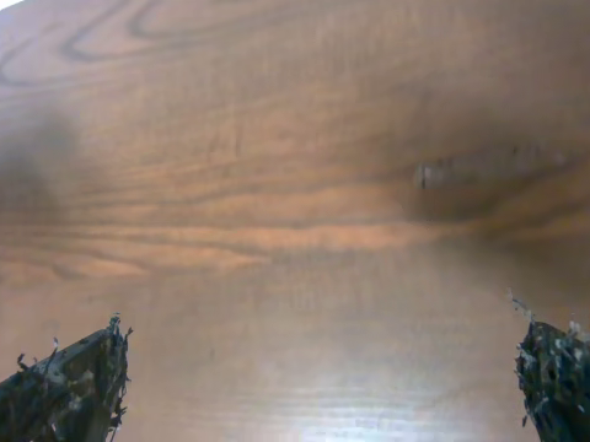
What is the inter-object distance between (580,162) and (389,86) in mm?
125

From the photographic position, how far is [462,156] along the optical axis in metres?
0.236

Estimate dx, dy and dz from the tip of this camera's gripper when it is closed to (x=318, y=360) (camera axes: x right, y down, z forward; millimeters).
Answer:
(11, 50, 145)

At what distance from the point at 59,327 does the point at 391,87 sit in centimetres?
31.8

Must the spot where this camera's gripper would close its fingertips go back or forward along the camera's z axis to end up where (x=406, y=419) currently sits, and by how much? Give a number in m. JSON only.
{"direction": "forward", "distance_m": 0.118}

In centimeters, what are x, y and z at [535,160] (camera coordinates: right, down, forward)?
(13.7, -3.5, 21.9)

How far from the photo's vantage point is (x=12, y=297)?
36.3 cm

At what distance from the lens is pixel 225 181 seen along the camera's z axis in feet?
0.991

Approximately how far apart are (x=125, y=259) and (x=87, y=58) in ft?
0.754

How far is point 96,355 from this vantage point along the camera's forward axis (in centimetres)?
8.9

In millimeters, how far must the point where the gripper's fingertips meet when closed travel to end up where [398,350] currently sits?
145

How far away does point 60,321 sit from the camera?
0.332 metres

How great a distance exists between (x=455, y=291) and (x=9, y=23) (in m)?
0.585

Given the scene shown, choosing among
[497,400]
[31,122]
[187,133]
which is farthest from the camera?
[31,122]

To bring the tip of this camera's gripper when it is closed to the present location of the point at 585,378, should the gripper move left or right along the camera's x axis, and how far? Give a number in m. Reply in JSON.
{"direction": "right", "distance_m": 0.048}

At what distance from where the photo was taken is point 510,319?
205 mm

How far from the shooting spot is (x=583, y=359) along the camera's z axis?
0.231 ft

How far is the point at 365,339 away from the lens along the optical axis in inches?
9.14

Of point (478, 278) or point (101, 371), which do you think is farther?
point (478, 278)

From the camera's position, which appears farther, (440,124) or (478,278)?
(440,124)

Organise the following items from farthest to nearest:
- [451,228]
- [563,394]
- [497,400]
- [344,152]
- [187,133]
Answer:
[187,133]
[344,152]
[451,228]
[497,400]
[563,394]

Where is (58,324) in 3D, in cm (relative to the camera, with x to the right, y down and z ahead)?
(-19.3, 8.5, 33.3)

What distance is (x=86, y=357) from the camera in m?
0.086

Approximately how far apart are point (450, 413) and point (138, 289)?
231 millimetres

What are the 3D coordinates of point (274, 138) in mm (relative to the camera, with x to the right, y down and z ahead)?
(-15, -61, 295)

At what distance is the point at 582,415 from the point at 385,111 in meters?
0.225

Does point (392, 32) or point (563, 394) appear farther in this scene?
point (392, 32)
